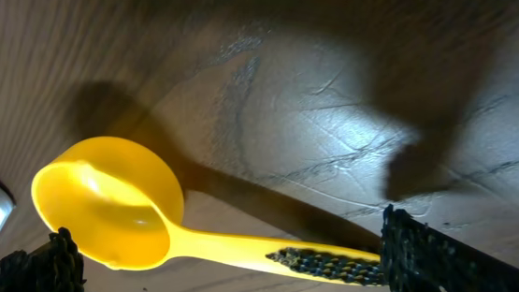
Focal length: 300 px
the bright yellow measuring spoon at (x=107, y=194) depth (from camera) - 14 centimetres
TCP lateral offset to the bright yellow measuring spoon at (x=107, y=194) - 5 centimetres to the left
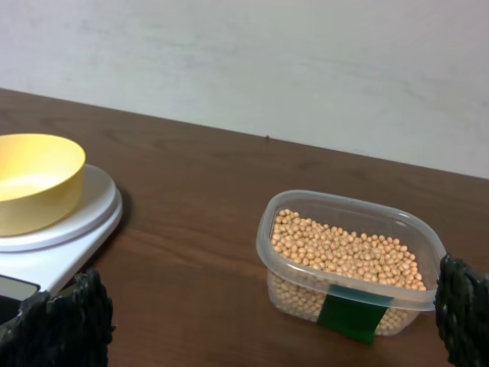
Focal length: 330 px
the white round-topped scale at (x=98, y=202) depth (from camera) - 33 centimetres
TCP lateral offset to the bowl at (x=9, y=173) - 25 centimetres to the left
